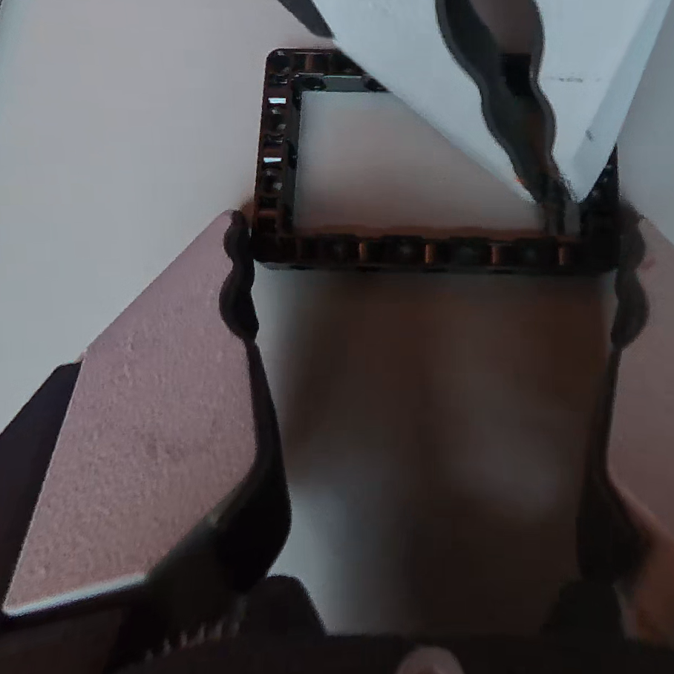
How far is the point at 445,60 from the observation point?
103 millimetres

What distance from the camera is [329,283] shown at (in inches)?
5.89

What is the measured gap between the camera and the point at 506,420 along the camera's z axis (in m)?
0.140

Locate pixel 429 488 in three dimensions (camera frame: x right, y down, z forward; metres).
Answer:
(0.023, 0.034, 0.141)

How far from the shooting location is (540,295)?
0.141 metres

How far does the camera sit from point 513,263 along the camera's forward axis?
0.443ft

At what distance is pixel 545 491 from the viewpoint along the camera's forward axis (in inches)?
5.39

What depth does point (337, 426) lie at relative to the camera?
0.480 ft

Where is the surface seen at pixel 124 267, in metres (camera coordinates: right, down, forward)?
(-0.050, -0.019, 0.159)

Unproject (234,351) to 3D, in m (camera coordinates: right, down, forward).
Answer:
(-0.014, 0.001, 0.095)

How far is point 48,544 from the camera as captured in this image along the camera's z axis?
0.074m

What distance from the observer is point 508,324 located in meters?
0.141
